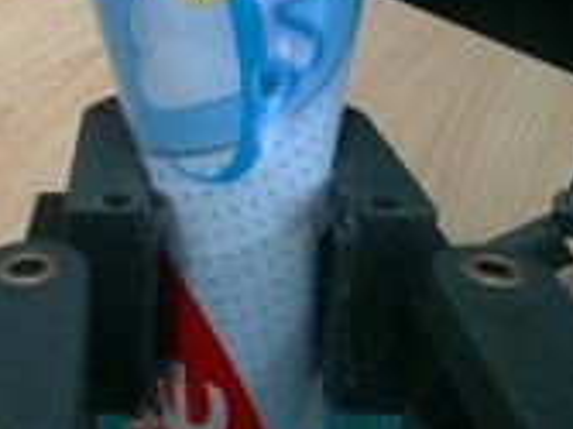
Q1. Estimate how far from the lens the tube located at (x=235, y=15) is.
A: 3.1 inches B: 1.7 inches
A1. A

Q2. Which one is less deep in the scene, the spot at (x=437, y=29) or the spot at (x=53, y=269)?
A: the spot at (x=437, y=29) B: the spot at (x=53, y=269)
A2. B

Q3. What distance is the spot at (x=166, y=56) from the camera at?
A: 1.5 inches B: 4.5 inches C: 3.2 inches D: 2.2 inches
A3. C

Q4. Estimate the camera's range to the spot at (x=180, y=389).
A: 3.3 inches B: 1.8 inches
A4. A

Q5. Range to the spot at (x=540, y=362)?
A: 1.6 inches B: 2.6 inches C: 4.3 inches D: 7.0 inches
A5. B

